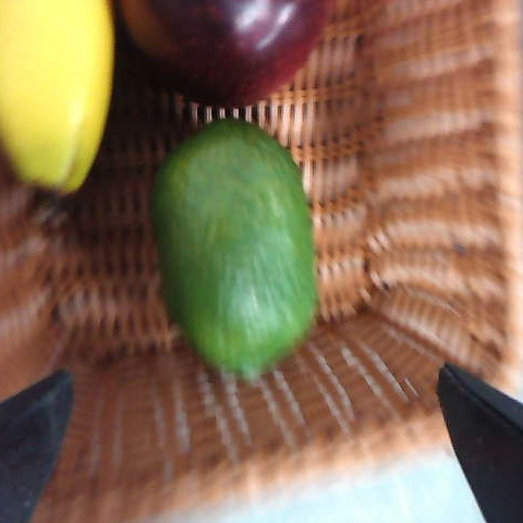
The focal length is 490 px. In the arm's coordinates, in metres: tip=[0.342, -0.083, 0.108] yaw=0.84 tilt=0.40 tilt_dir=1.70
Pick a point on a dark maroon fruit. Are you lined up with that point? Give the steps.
Dark maroon fruit: pixel (228, 38)
Spot straight below the gripper: (230, 347)
Offset right in the picture: about -0.001 m
Offset up in the picture: about 0.094 m
Picture right, in the arm's axes = (cos(yaw), sin(yaw)) = (cos(0.84), sin(0.84)) = (0.667, 0.745)
Picture up, in the arm's axes = (-sin(yaw), cos(yaw)) = (-0.745, 0.667)
Move = offset right * picture right + offset up * picture up = -0.001 * (0.667, 0.745) + 0.094 * (-0.745, 0.667) = (-0.071, 0.062) m
New position = tip + move = (0.342, -0.083) + (-0.071, 0.062) = (0.271, -0.021) m
Distance to move = sqrt((-0.071)^2 + 0.062^2) = 0.094 m
Lined up (within 0.02 m)? 0.094 >= 0.02, so no
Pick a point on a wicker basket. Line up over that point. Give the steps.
Wicker basket: pixel (425, 218)
Spot straight below the gripper: (230, 347)
Offset right in the picture: about 0.080 m
Offset up in the picture: about 0.041 m
Picture right, in the arm's axes = (cos(yaw), sin(yaw)) = (cos(0.84), sin(0.84)) = (0.667, 0.745)
Picture up, in the arm's axes = (-sin(yaw), cos(yaw)) = (-0.745, 0.667)
Move = offset right * picture right + offset up * picture up = 0.080 * (0.667, 0.745) + 0.041 * (-0.745, 0.667) = (0.023, 0.087) m
New position = tip + move = (0.342, -0.083) + (0.023, 0.087) = (0.365, 0.004) m
Distance to move = sqrt(0.023^2 + 0.087^2) = 0.090 m
Lined up to begin with (within 0.02 m)? 0.090 >= 0.02, so no
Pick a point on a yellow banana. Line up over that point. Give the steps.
Yellow banana: pixel (48, 86)
Spot straight below the gripper: (230, 347)
Offset right in the picture: about -0.052 m
Offset up in the picture: about 0.081 m
Picture right, in the arm's axes = (cos(yaw), sin(yaw)) = (cos(0.84), sin(0.84)) = (0.667, 0.745)
Picture up, in the arm's axes = (-sin(yaw), cos(yaw)) = (-0.745, 0.667)
Move = offset right * picture right + offset up * picture up = -0.052 * (0.667, 0.745) + 0.081 * (-0.745, 0.667) = (-0.095, 0.015) m
New position = tip + move = (0.342, -0.083) + (-0.095, 0.015) = (0.247, -0.068) m
Distance to move = sqrt((-0.095)^2 + 0.015^2) = 0.096 m
Lined up to begin with (within 0.02 m)? 0.096 >= 0.02, so no
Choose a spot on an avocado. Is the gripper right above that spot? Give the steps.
Avocado: pixel (235, 246)
Spot straight below the gripper: (230, 347)
Offset right in the picture: about 0.002 m
Offset up in the picture: about 0.032 m
Picture right, in the arm's axes = (cos(yaw), sin(yaw)) = (cos(0.84), sin(0.84)) = (0.667, 0.745)
Picture up, in the arm's axes = (-sin(yaw), cos(yaw)) = (-0.745, 0.667)
Move = offset right * picture right + offset up * picture up = 0.002 * (0.667, 0.745) + 0.032 * (-0.745, 0.667) = (-0.023, 0.023) m
New position = tip + move = (0.342, -0.083) + (-0.023, 0.023) = (0.319, -0.060) m
Distance to move = sqrt((-0.023)^2 + 0.023^2) = 0.033 m
Lined up (within 0.02 m)? 0.033 >= 0.02, so no
